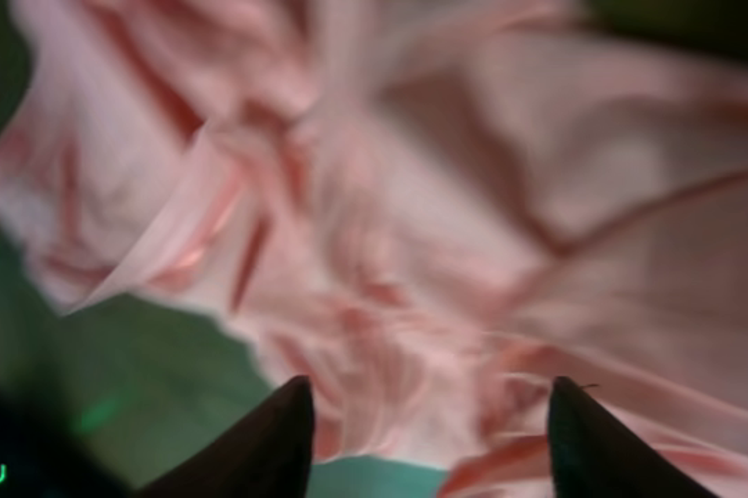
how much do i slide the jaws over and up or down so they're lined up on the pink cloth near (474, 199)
Lining up the fingers on the pink cloth near (474, 199) means moving them 13 mm to the right and 27 mm up.

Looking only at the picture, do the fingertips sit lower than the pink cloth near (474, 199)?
Yes.

